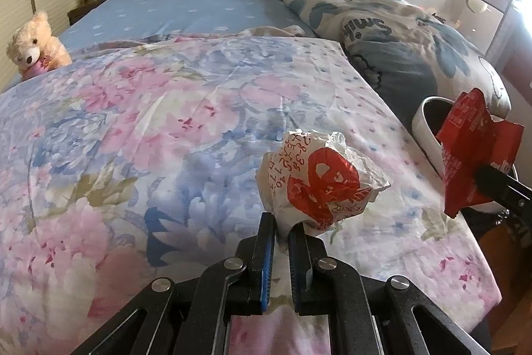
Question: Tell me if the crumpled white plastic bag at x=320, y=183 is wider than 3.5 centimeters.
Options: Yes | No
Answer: Yes

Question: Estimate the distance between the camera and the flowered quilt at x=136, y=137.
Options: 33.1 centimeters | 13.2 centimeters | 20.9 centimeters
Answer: 20.9 centimeters

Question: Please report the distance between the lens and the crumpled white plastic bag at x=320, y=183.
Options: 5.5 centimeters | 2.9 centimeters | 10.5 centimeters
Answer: 10.5 centimeters

